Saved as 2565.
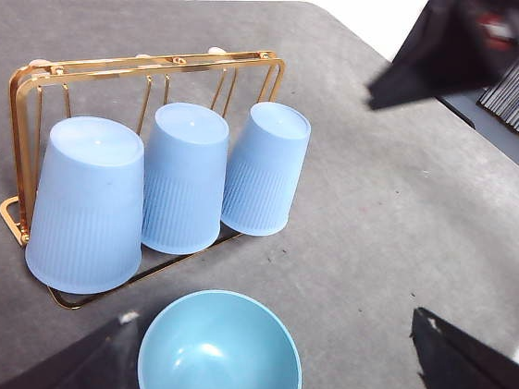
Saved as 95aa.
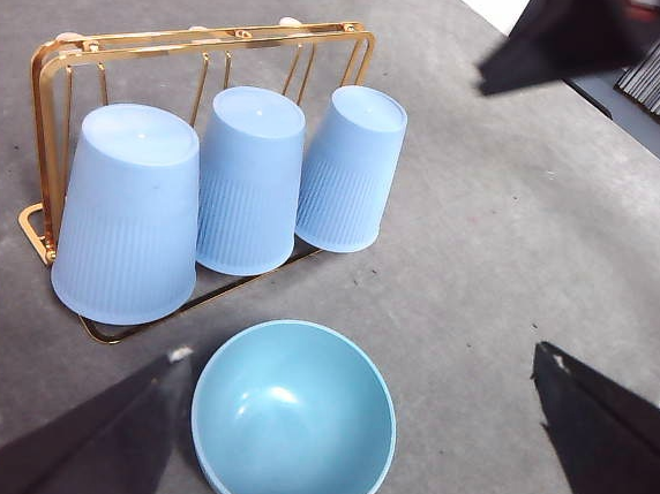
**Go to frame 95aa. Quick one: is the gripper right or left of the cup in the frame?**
Right

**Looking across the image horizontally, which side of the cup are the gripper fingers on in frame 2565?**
Right

